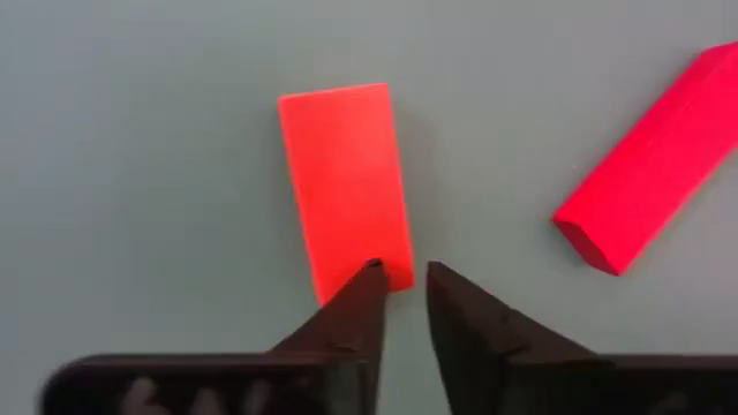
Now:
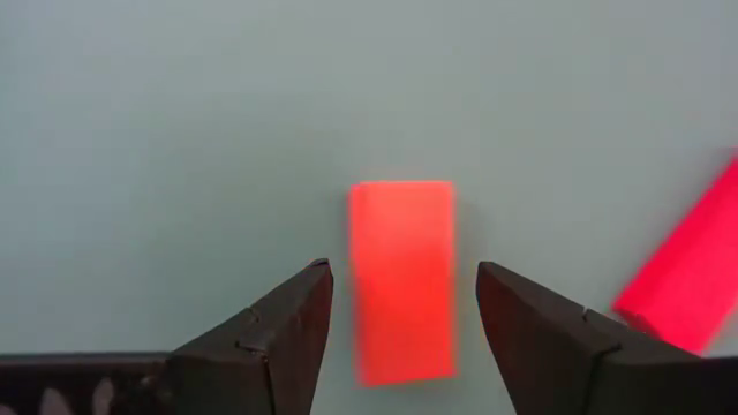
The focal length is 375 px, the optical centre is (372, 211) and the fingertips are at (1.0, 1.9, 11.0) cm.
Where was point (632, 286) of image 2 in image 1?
[574, 195]
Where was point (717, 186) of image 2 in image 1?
[675, 89]
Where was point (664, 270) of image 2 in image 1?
[607, 178]
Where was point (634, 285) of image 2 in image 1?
[577, 194]
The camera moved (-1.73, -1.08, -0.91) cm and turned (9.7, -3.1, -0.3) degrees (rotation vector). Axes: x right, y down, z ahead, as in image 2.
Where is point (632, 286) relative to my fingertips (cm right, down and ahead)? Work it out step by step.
In image 1: (574, 195)
Lens distortion: small
Without the rotation = (574, 195) rotated by (-9.7, 3.1, 0.3) degrees = (603, 260)
Parallax in x = 603 - 632 = -29 px
Pixels from centre = 603 - 372 = 231 px
Depth = (focal length * move right - pixels from centre * move ahead) / parallax = (375 * (-1.73) - 231 * (-0.91)) / (-29) = (-648.75 - (-210.21)) / (-29) = -438.54 / (-29) = 15.1 cm
Right of the camera ~ 10.6 cm
Down from the camera ~ 3.1 cm
From the fingertips = (right, down, depth) - fingertips = (10.6, 3.1, 15.1) - (1.0, 1.9, 11.0) = (9.6, 1.2, 4.1) cm
Between the fingers? no
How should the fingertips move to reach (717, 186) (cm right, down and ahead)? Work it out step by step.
In image 1: (675, 89)
Lens distortion: small
Without the rotation = (675, 89) rotated by (-9.7, 3.1, 0.3) degrees = (697, 154)
Parallax in y = 154 - 186 = -32 px
Pixels from centre = 154 - 211 = -57 px
Depth = (focal length * move down - pixels from centre * move ahead) / parallax = (375 * (-1.08) - (-57) * (-0.91)) / (-32) = (-405 - 51.87) / (-32) = -456.87 / (-32) = 14.3 cm
Right of the camera ~ 13.4 cm
Down from the camera ~ -1.0 cm
From the fingertips = (right, down, depth) - fingertips = (13.4, -1.0, 14.3) - (1.0, 1.9, 11.0) = (12.4, -2.9, 3.3) cm
Between the fingers? no
